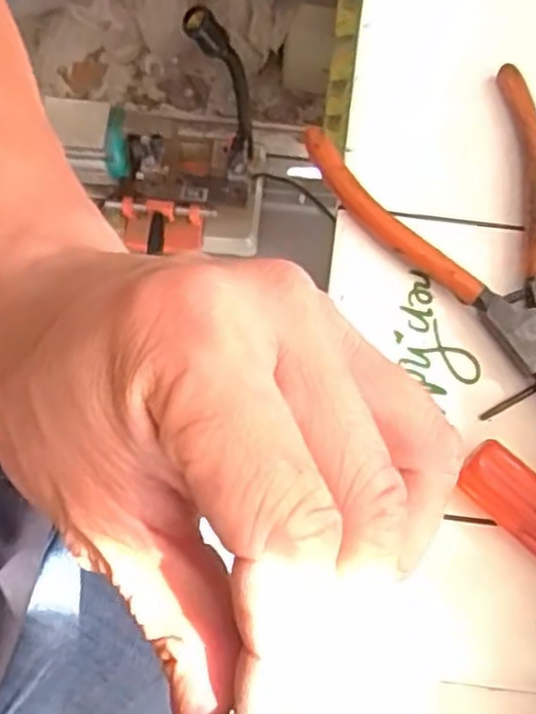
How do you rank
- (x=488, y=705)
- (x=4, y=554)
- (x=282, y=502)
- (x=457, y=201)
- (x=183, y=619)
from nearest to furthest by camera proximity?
(x=282, y=502), (x=183, y=619), (x=488, y=705), (x=457, y=201), (x=4, y=554)

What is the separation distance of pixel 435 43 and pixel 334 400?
0.789 feet

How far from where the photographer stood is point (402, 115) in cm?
30.9

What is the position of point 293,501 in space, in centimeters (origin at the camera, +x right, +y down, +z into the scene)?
(0.4, 2.4, 12.0)

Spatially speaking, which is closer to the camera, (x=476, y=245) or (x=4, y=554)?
(x=476, y=245)

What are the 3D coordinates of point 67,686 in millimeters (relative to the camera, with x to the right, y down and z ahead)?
(-103, 169, 376)

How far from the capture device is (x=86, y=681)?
1.242 ft

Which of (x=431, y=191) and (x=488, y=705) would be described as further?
(x=431, y=191)

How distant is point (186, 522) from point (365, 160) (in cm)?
20.3

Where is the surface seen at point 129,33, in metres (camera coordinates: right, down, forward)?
(-0.205, -0.479, 1.090)

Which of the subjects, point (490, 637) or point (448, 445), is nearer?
point (448, 445)

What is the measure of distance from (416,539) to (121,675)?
280mm

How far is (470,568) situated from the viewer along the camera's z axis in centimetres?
25.4

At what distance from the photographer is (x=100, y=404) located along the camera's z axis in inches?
5.16

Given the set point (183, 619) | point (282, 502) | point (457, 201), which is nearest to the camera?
point (282, 502)

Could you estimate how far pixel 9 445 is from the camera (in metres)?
0.154

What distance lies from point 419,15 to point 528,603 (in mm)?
251

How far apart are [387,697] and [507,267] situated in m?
0.173

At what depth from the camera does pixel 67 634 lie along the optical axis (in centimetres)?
37.7

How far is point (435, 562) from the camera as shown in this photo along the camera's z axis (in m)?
0.255

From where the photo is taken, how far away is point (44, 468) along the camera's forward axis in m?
0.149

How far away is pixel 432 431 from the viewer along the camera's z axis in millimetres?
152
